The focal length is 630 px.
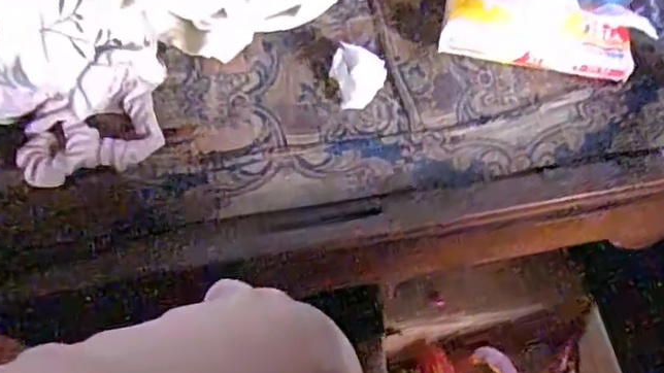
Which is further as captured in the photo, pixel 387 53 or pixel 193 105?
pixel 387 53

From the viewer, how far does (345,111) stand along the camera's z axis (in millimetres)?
547

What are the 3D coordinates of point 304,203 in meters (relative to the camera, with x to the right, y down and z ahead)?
(-0.022, 0.014, 0.543)

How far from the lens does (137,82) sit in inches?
20.67

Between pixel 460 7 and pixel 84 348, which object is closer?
pixel 84 348

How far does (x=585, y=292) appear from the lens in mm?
647

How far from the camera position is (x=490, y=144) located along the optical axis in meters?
0.554

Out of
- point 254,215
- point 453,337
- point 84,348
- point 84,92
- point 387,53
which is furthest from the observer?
point 453,337

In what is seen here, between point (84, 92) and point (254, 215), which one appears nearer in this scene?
point (84, 92)

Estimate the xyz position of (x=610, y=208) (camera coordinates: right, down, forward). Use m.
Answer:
(0.266, 0.022, 0.578)

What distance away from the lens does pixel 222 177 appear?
524 mm

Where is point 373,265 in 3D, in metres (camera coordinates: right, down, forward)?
(0.039, 0.072, 0.581)

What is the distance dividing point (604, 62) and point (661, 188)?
0.137m

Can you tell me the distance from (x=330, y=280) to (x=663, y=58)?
38.6cm

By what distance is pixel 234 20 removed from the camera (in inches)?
22.18

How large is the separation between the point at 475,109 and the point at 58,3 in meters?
0.341

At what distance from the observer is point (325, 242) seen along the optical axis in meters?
0.552

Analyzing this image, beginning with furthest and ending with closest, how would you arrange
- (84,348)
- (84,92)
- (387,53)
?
1. (387,53)
2. (84,92)
3. (84,348)

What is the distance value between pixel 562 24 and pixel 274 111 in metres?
0.269

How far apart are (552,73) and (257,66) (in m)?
0.273

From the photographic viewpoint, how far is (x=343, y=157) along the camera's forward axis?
0.535 metres

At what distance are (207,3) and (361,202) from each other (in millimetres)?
215

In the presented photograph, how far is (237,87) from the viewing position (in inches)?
22.13
